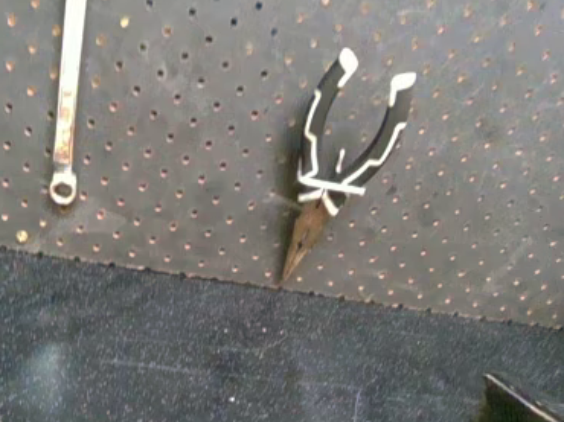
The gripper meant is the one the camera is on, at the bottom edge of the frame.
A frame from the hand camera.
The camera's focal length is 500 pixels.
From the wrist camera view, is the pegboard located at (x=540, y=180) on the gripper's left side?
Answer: Nope.
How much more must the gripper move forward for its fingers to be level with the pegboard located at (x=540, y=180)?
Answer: 28.2 centimeters.
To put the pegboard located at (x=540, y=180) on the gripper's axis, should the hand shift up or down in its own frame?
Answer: Down.
